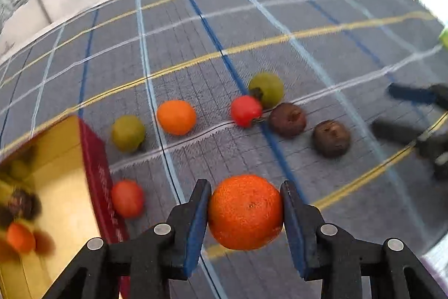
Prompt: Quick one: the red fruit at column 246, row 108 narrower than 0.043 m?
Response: Yes

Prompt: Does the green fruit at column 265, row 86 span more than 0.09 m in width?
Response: No

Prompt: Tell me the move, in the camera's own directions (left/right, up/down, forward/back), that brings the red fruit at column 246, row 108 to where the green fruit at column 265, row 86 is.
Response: Right 0.018 m; up 0.022 m; forward 0.008 m

